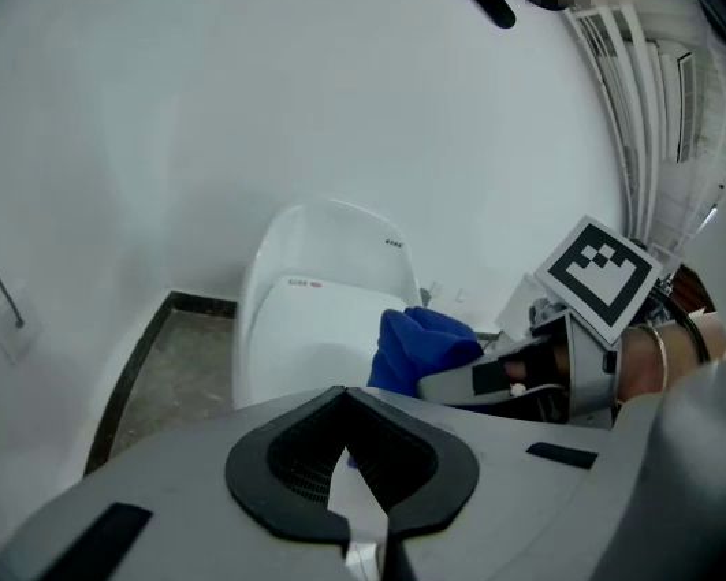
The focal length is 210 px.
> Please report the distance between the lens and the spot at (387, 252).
The distance between the lens and the spot at (387, 252) is 528 millimetres.
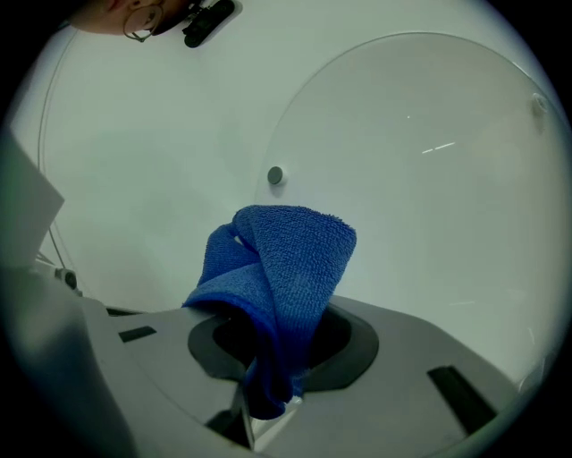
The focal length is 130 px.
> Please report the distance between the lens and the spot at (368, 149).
The distance between the lens and the spot at (368, 149) is 293 millimetres.
